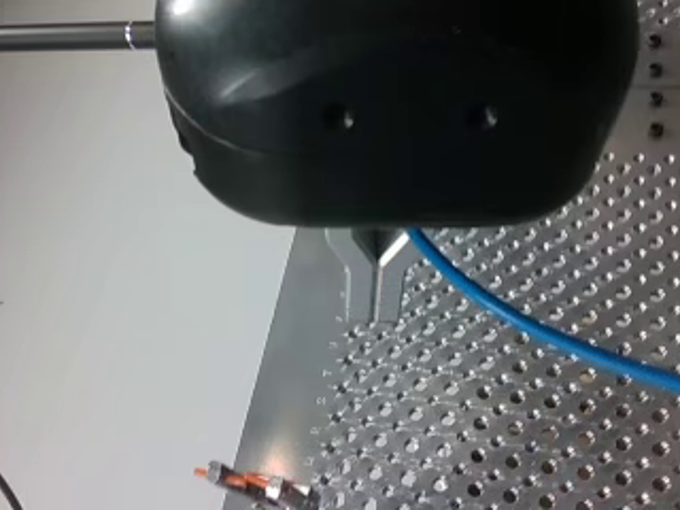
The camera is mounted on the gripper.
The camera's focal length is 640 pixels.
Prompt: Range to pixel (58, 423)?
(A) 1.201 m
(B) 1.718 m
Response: (A) 1.201 m

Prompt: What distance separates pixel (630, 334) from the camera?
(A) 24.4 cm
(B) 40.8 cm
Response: (B) 40.8 cm

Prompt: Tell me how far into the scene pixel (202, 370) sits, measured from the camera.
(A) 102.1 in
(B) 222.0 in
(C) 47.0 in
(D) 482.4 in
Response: (C) 47.0 in

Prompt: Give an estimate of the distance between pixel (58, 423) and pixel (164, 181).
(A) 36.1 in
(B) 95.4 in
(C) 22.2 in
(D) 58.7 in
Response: (C) 22.2 in

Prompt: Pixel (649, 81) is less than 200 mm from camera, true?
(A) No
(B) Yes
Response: (A) No

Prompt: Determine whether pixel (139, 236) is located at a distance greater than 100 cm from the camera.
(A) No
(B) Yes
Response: (B) Yes

